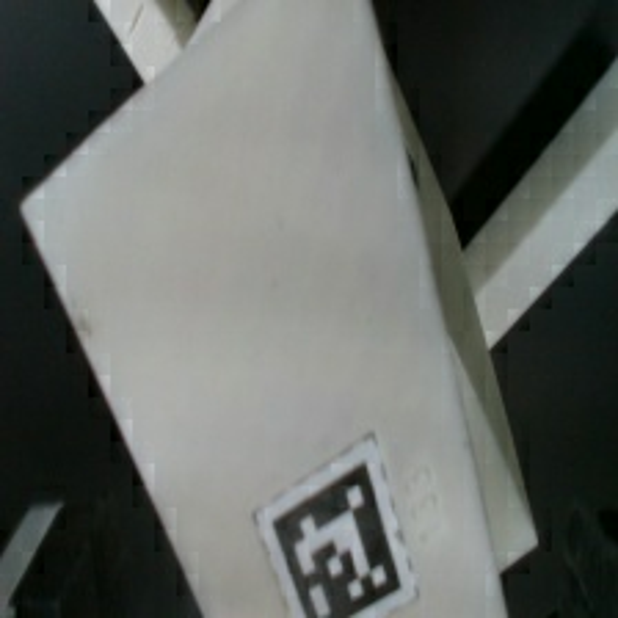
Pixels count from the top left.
Query: Say the depth of the spot at pixel column 564, row 133. Tell me briefly.
Result: Roughly 0.217 meters.
Query: Report the depth value at the spot at pixel column 437, row 412. Answer in a sentence.
Result: It's roughly 0.082 meters from the lens.
Query: Tell me how far into the scene the spot at pixel column 48, row 81 sits, measured from the camera. Answer in a sentence.
Result: I'd say 0.241 meters.
Query: How far off is the spot at pixel column 304, row 481 from whoever took this picture? Answer in a sentence.
Result: I'd estimate 0.086 meters.
